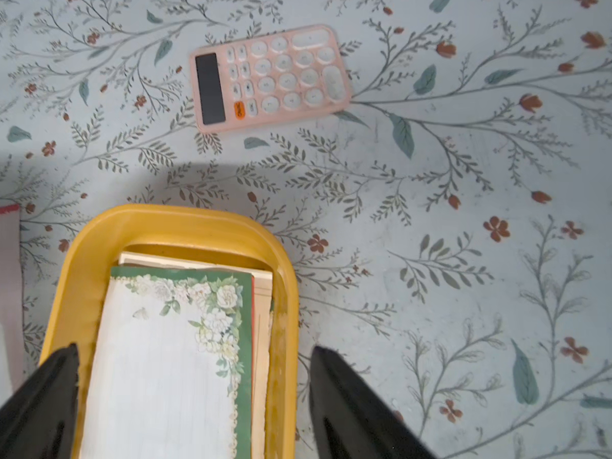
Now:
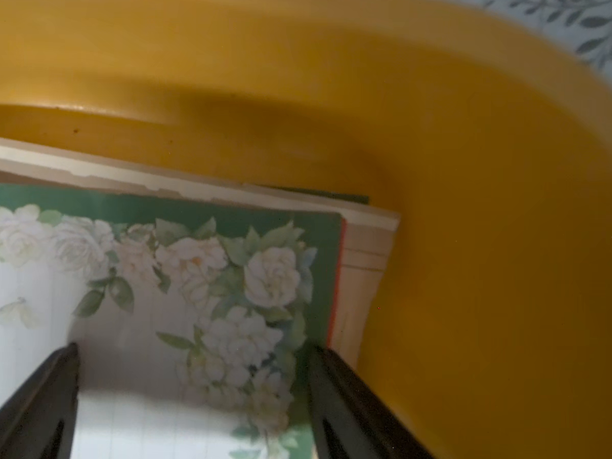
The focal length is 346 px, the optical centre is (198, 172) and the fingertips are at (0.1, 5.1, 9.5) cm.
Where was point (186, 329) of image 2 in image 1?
[198, 318]
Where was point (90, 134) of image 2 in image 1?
[167, 251]
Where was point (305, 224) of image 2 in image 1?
[237, 277]
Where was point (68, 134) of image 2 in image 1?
[160, 251]
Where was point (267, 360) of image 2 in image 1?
[227, 330]
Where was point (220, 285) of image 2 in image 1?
[209, 300]
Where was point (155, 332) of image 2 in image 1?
[187, 320]
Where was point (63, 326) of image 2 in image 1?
[156, 319]
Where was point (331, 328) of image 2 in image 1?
[253, 320]
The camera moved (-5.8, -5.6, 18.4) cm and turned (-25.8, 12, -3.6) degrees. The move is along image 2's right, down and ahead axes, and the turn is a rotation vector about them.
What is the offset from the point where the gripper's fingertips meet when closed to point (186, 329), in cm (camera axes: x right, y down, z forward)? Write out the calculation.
Same point in image 1: (198, 318)
Lens distortion: small, but non-square pixels can throw off triangulation
Depth: about 9.3 cm
Right of the camera: about -0.3 cm
Down from the camera: about 4.0 cm
Offset = (right, down, depth) - fingertips = (-0.3, 4.0, 9.3) - (0.1, 5.1, 9.5) = (-0.4, -1.1, -0.2) cm
If I closed now, would that point be between the fingertips? maybe
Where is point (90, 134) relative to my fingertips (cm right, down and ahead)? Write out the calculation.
Same point in image 1: (167, 251)
Lens distortion: small, but non-square pixels can throw off triangulation
Depth: about 9.5 cm
Right of the camera = (x - centre x) * depth / focal length = (90 - 198) * 9.5 / 346 = -3.0 cm
Down from the camera = (y - centre y) * depth / focal length = (134 - 172) * 9.5 / 346 = -1.0 cm
Offset = (right, down, depth) - fingertips = (-3.0, -1.0, 9.5) - (0.1, 5.1, 9.5) = (-3.1, -6.1, 0.0) cm
If I closed now, would that point be between the fingertips? no
